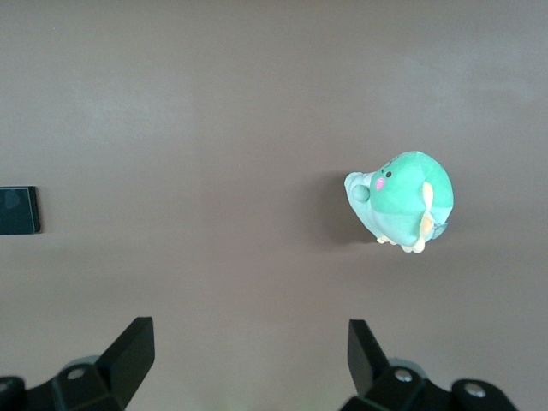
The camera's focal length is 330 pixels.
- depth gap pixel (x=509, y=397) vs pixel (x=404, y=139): 9.1 centimeters
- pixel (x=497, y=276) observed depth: 61.7 centimeters
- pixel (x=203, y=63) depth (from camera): 54.5 centimeters
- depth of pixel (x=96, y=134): 56.2 centimeters
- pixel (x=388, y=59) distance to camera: 54.8 centimeters
